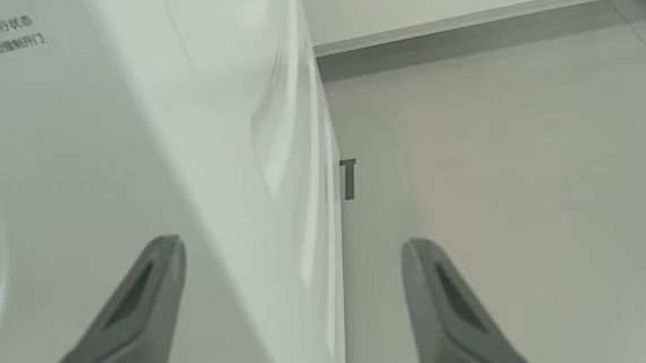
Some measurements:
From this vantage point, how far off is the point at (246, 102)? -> 29.7 centimetres
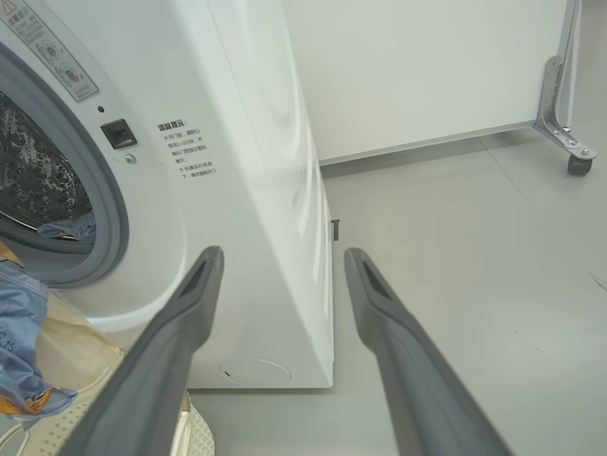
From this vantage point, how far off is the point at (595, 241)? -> 58.3 centimetres
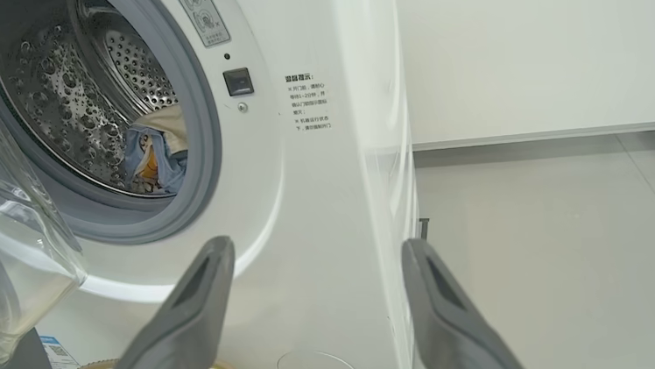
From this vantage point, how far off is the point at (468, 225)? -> 81.0 centimetres
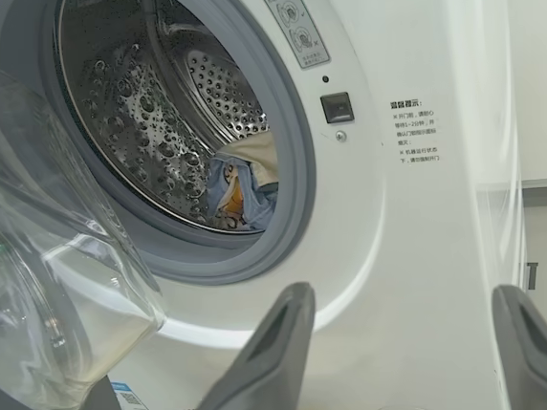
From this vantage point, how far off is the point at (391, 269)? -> 36.0 centimetres
